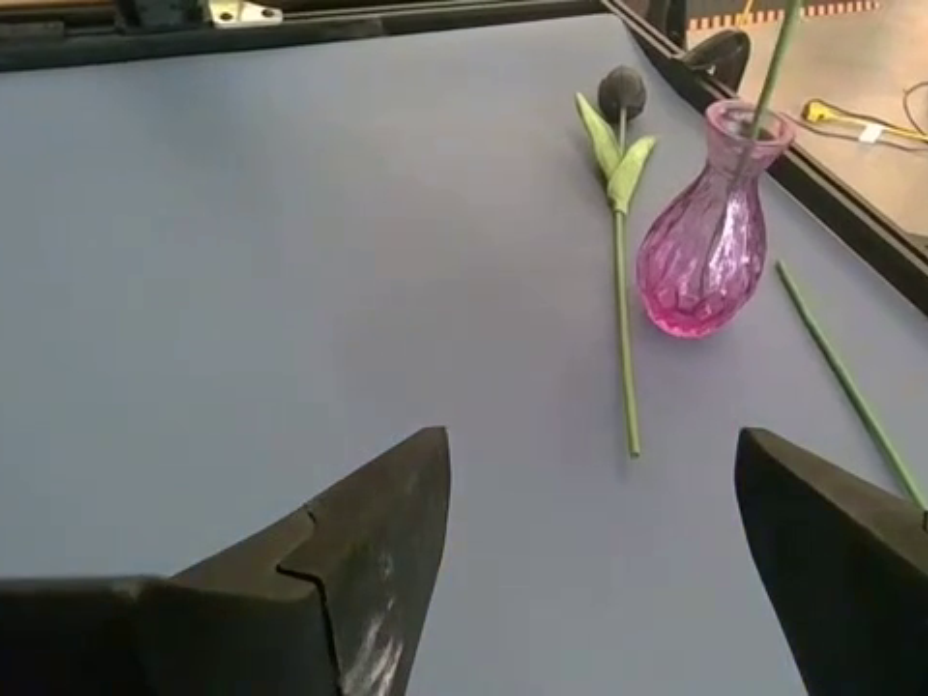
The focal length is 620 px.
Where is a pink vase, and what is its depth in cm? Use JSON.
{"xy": [704, 244], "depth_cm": 28.2}
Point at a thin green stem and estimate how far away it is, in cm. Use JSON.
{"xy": [874, 432], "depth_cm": 29.3}
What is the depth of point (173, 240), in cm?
33.7
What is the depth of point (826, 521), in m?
0.077
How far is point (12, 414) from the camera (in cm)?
26.1
